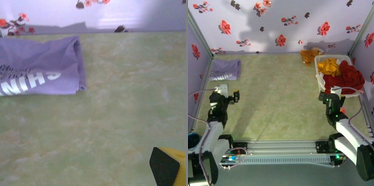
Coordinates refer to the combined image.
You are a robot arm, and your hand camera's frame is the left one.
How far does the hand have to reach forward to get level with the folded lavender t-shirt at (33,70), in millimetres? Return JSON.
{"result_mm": 238}
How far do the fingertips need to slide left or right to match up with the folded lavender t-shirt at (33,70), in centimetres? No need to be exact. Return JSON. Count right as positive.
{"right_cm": -8}
